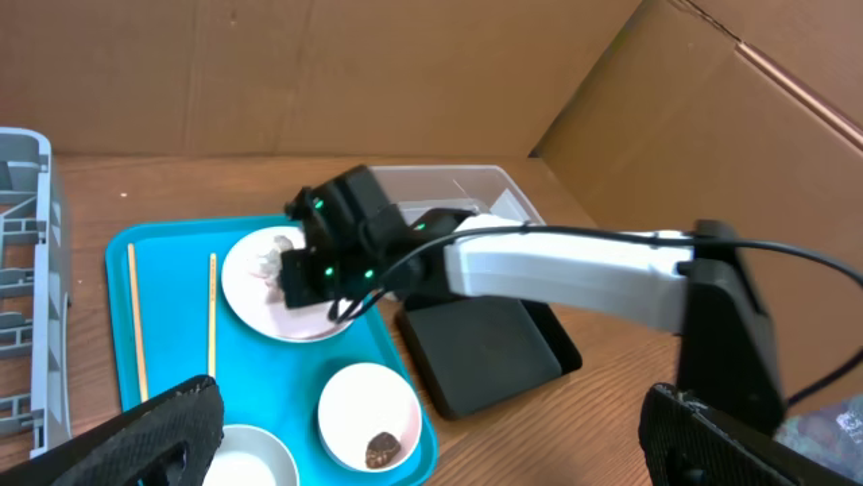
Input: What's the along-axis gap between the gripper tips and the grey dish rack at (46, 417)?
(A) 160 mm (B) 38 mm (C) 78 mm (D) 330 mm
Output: (A)
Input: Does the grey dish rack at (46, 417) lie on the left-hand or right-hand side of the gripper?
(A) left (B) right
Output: (A)
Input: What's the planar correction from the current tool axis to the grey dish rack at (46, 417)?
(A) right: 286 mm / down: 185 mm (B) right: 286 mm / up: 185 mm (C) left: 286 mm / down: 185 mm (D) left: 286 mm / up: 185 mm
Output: (C)
